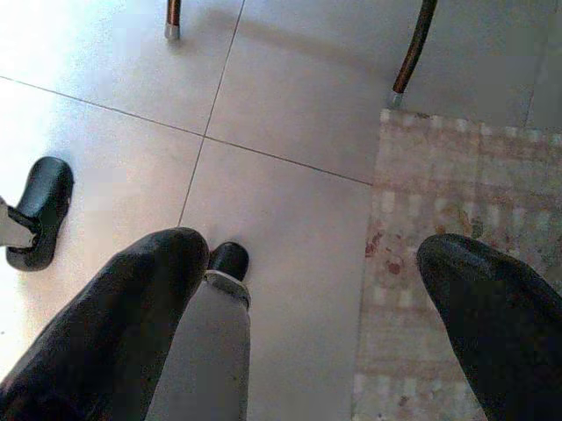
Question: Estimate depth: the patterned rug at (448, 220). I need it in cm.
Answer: Its depth is about 67.2 cm.

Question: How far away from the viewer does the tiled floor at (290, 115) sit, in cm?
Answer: It's roughly 64.8 cm from the lens.

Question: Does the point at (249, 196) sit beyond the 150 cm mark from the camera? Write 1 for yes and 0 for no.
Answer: 0

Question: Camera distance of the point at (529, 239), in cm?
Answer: Somewhere near 68.0 cm.

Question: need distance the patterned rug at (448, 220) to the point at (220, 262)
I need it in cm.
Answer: My estimate is 43.0 cm.

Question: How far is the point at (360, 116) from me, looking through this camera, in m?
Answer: Maybe 0.659 m.

